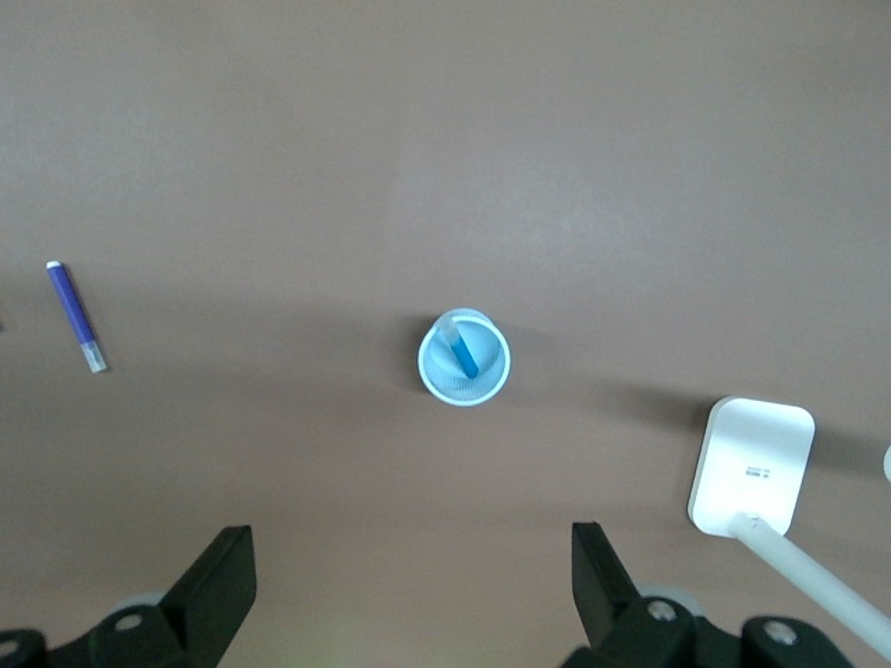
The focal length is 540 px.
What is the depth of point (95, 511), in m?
0.65
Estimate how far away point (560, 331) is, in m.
0.61
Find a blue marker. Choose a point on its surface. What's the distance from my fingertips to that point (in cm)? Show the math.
Where the fingertips would meet: at (413, 532), depth ≈ 16.4 cm
Blue marker: at (57, 272), depth ≈ 59.8 cm
Forward = object depth − fingertip depth = 59.8 − 16.4 = 43.4 cm
Right of the fingertips ≈ -42.8 cm
Down from the fingertips ≈ -13.2 cm
Straight-line distance = √(forward² + right² + down²) = √(43.4² + (-42.8)² + (-13.2)²) = 62.4 cm
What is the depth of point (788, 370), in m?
0.62
